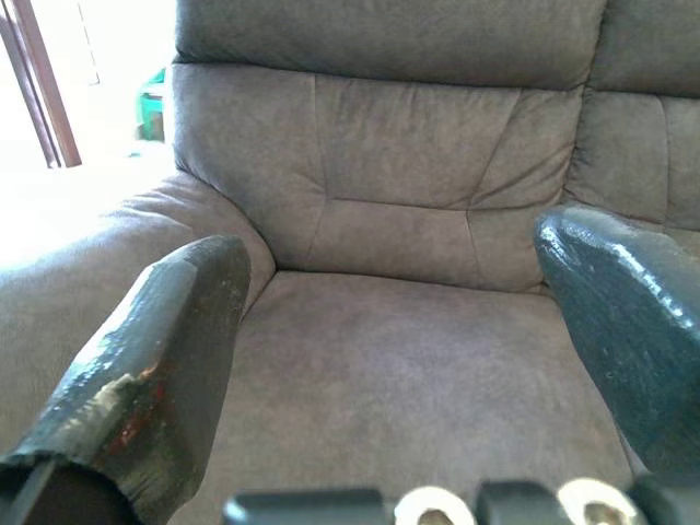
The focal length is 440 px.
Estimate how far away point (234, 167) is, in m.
0.699
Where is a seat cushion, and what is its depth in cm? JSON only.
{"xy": [392, 385], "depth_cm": 48.9}
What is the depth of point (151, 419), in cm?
6.0
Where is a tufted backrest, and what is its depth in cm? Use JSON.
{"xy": [389, 137], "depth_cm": 67.0}
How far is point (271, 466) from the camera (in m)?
0.413
